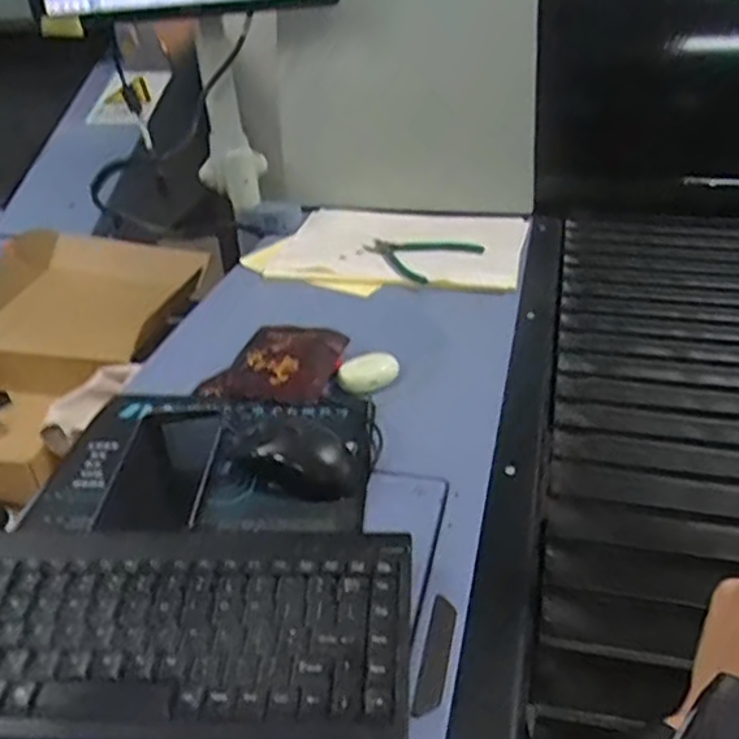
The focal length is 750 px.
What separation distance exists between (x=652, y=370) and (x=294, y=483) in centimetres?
36.1

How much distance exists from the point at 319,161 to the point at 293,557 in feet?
3.386

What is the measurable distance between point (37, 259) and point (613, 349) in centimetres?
110.6

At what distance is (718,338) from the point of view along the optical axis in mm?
753

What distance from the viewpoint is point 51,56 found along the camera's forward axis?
1720 millimetres

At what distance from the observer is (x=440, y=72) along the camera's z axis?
1.130m

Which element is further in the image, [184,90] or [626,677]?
[184,90]

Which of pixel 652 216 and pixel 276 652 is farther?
pixel 652 216

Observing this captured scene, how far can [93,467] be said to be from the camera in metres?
0.613

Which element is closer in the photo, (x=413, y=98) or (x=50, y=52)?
(x=413, y=98)

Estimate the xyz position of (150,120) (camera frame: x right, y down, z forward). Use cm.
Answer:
(-49.9, -56.7, 170.4)

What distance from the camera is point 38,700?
0.411 m

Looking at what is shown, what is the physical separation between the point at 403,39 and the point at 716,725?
3.344 ft

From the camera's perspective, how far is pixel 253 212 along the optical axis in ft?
3.380

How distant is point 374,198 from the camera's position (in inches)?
55.86

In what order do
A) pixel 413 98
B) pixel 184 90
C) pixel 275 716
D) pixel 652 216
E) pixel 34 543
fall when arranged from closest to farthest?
pixel 275 716 < pixel 34 543 < pixel 652 216 < pixel 413 98 < pixel 184 90

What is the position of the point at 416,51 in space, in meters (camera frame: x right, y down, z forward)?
(0.069, -0.460, 1.082)

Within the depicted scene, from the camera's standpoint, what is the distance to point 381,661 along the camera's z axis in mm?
417

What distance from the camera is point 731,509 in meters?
0.542

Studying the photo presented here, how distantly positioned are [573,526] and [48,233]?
4.016 ft

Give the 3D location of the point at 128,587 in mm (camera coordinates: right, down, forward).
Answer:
(-151, 136, 467)

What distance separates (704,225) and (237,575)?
0.839 m

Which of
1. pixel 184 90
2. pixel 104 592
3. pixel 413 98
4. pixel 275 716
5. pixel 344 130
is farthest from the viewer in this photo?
pixel 184 90
